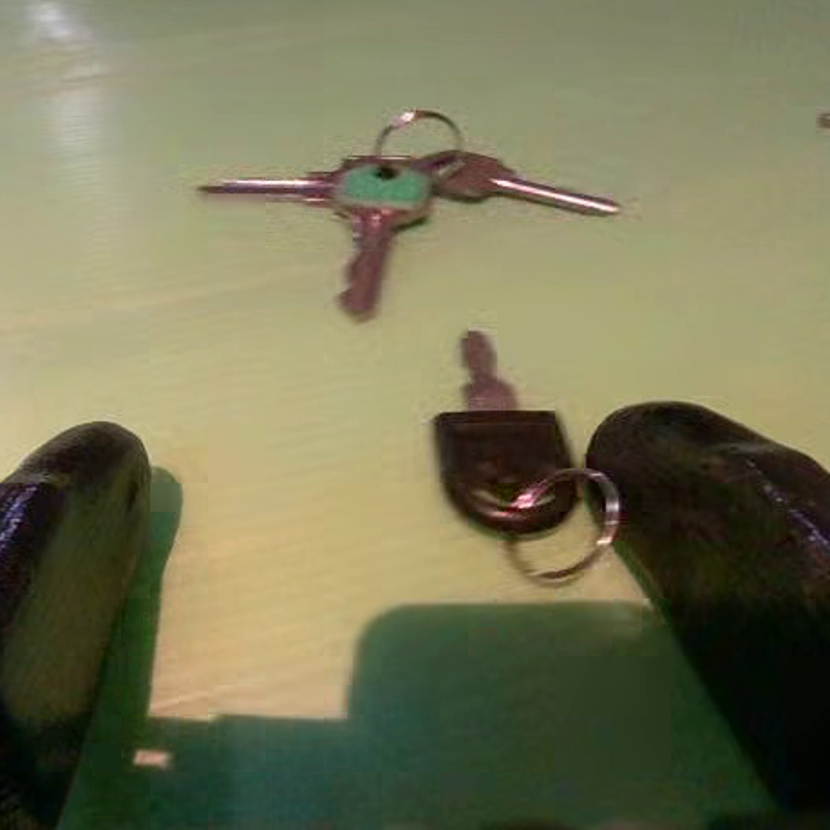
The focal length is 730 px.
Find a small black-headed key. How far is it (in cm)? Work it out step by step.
Position in the image: (498, 449)
Edges: (436, 442), (557, 423)
Size in the image = sqrt((557 - 436)^2 + (442 - 423)^2) = 122 px
True size ≈ 2.0 cm
Distance = focal length * true size / size in the image = 730 * 2.0 / 122 = 12.0 cm
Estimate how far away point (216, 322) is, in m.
0.144
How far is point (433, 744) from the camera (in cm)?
9.1
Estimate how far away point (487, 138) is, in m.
0.190
